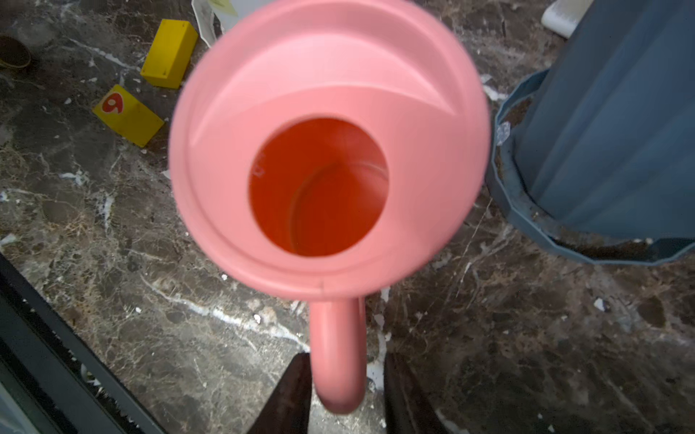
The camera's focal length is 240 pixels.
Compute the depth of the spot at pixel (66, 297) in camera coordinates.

approx. 0.199 m

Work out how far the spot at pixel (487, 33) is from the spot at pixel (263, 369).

approx. 0.309 m

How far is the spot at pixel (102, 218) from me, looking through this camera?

approx. 0.211 m

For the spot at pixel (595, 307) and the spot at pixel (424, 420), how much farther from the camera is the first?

approx. 0.098 m

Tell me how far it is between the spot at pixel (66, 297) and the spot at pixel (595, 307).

approx. 0.393 m

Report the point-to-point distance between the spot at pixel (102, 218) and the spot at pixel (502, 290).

approx. 0.324 m

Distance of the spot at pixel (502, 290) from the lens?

approx. 0.166 m

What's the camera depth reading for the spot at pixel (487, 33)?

approx. 0.209 m

